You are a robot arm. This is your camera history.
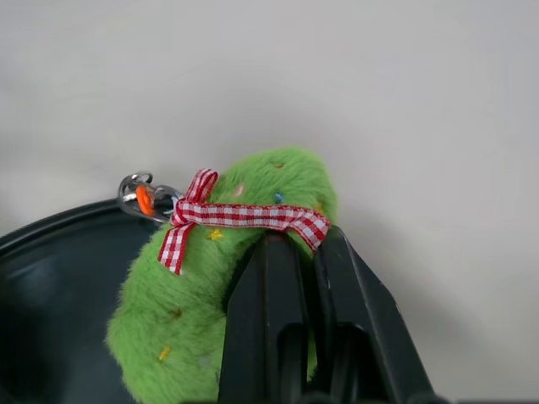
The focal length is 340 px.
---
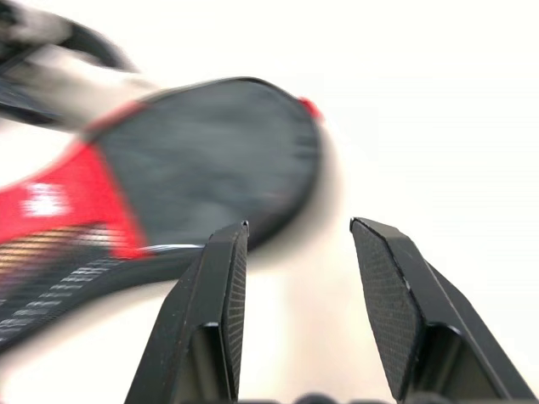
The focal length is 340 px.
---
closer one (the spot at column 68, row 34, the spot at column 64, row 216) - The spot at column 64, row 216
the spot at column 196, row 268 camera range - 7.2 cm
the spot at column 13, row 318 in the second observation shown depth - 18.3 cm
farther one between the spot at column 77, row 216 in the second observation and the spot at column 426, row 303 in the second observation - The spot at column 77, row 216 in the second observation
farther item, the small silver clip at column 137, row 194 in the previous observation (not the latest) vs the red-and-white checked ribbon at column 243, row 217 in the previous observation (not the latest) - The small silver clip
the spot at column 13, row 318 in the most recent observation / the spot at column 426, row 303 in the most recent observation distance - 21.6 cm
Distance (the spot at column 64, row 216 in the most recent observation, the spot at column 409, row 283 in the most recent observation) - 22.1 cm
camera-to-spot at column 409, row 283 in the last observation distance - 6.6 cm
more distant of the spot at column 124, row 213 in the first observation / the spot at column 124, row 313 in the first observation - The spot at column 124, row 213 in the first observation
